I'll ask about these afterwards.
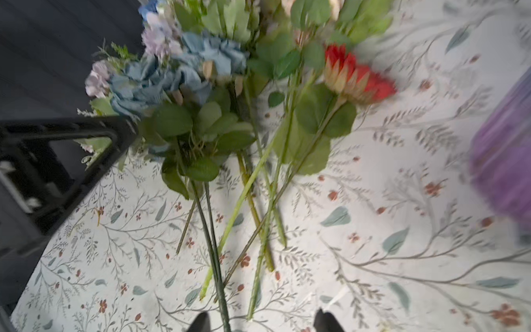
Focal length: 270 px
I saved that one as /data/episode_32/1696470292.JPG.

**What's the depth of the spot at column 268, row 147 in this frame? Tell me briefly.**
0.338m, roughly.

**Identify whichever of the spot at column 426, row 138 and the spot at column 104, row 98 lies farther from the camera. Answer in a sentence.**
The more distant is the spot at column 104, row 98.

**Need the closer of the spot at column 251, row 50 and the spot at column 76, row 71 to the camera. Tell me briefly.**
The spot at column 251, row 50, it seems.

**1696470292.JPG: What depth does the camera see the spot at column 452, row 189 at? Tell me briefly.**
0.249m.

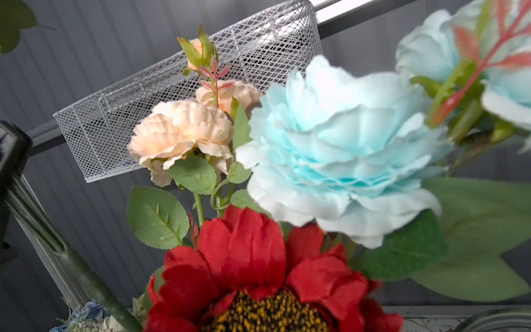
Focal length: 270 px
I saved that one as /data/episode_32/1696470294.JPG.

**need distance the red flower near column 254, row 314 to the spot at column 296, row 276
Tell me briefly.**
Looks like 0.018m.

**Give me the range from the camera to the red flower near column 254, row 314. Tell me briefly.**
0.083m or so.

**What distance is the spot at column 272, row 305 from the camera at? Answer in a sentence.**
I'd say 0.084m.

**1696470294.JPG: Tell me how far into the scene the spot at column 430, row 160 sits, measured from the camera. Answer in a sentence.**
It's 0.081m away.

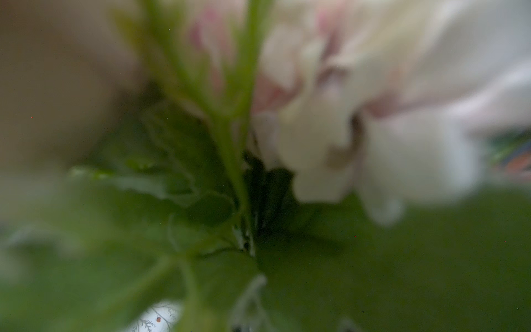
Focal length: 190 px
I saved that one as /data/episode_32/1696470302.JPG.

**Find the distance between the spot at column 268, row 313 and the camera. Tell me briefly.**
Looks like 0.063m.

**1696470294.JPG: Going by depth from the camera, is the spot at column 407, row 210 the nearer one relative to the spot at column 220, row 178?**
yes

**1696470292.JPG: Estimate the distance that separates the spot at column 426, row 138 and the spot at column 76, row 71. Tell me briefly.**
Close to 0.681m.

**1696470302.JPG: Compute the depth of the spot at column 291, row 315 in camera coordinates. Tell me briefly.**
Around 0.051m.

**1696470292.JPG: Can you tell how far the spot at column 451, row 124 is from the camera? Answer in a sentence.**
I'd estimate 0.271m.

